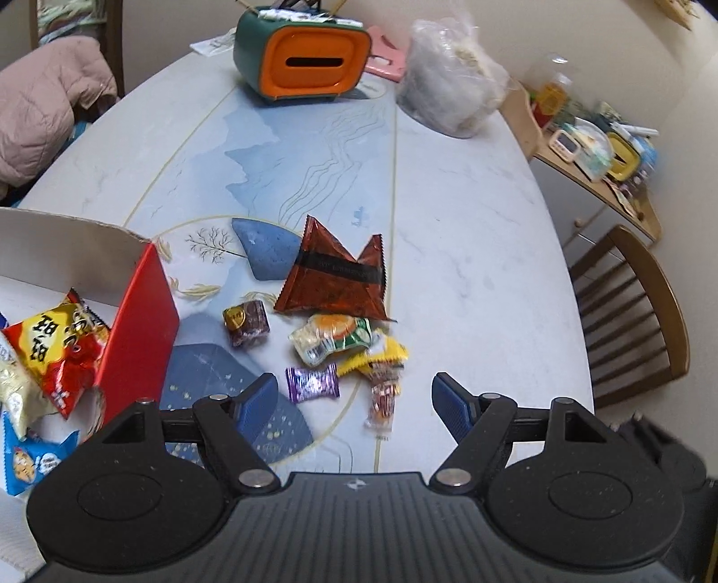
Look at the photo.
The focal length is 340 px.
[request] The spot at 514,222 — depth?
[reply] About 48.2cm from the camera.
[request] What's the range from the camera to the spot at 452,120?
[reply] About 53.8cm.
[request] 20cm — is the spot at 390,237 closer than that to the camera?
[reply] no
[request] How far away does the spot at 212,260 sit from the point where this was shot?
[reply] That's 29.9cm.
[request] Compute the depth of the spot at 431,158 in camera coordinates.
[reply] I'd estimate 50.1cm.
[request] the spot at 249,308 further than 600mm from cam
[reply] no
